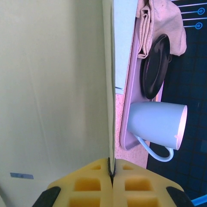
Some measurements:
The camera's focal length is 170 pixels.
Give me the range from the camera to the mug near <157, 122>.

29.0 cm

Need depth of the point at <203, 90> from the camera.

44.5 cm

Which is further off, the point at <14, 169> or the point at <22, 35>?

the point at <14, 169>

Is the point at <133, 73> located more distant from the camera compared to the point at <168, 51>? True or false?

false

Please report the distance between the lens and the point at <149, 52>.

33.4 cm

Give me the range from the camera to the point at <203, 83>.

44.5 cm

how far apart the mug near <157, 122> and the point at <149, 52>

14.3 cm

